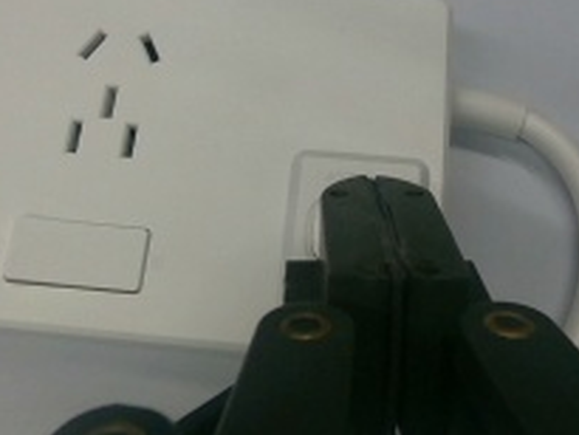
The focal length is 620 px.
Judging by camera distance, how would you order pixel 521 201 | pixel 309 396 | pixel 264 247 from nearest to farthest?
1. pixel 309 396
2. pixel 264 247
3. pixel 521 201

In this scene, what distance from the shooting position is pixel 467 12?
0.550 feet

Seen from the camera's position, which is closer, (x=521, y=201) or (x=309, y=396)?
(x=309, y=396)

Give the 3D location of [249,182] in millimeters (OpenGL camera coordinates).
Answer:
(-8, 8, -134)

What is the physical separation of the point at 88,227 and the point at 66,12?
55mm

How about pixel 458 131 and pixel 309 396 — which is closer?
pixel 309 396

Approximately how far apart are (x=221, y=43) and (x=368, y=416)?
9.6cm

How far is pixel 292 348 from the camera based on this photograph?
0.225ft

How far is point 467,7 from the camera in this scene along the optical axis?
0.551ft

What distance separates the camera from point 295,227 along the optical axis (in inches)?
5.11

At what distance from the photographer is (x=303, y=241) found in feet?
0.423

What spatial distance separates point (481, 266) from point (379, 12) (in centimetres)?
6.6

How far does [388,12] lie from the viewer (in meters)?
0.142

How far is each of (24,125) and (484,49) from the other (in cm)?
11.9

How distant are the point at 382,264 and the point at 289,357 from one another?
0.74 inches

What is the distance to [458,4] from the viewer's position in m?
0.168

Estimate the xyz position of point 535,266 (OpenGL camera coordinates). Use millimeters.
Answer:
(60, -12, -148)

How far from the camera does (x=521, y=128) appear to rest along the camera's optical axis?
0.485 ft

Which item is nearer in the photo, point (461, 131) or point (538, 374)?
point (538, 374)

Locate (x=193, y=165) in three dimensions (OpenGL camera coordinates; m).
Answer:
(-0.021, 0.012, -0.136)

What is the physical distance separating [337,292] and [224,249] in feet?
0.186

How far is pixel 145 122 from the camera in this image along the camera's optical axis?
5.48 inches

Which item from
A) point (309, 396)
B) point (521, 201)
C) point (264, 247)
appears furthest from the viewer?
point (521, 201)
